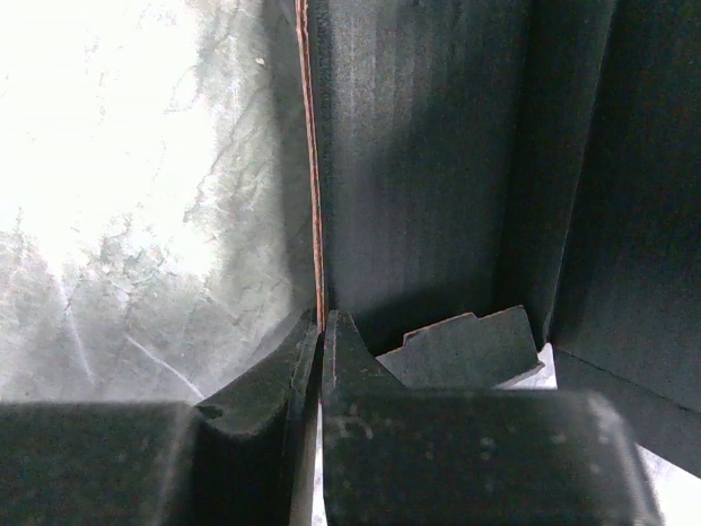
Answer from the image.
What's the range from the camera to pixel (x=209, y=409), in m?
approx. 0.076 m

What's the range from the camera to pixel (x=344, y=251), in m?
approx. 0.143 m

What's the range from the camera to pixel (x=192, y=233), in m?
approx. 0.127 m

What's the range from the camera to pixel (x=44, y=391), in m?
approx. 0.121 m

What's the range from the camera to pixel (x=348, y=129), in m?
approx. 0.131 m

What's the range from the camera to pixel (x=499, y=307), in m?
approx. 0.179 m

